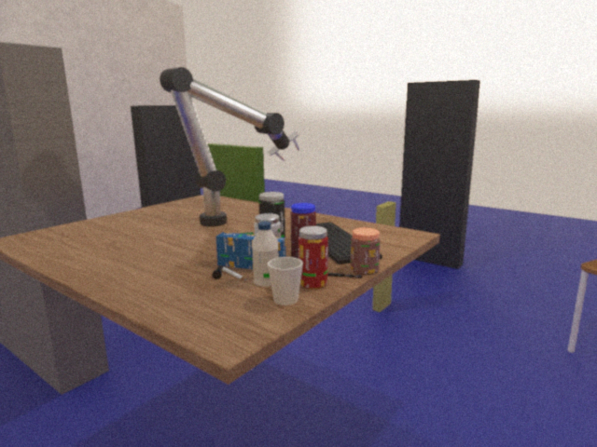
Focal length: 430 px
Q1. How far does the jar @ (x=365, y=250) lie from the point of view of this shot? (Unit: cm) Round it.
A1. 104

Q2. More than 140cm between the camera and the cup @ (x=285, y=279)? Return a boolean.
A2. False

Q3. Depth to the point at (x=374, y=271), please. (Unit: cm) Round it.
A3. 106

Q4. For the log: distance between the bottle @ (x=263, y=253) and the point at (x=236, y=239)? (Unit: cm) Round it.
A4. 14

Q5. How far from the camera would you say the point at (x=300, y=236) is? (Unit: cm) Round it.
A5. 97

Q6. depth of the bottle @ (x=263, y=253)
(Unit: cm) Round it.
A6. 98

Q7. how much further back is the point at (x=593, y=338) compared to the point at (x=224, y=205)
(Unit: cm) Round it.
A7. 45

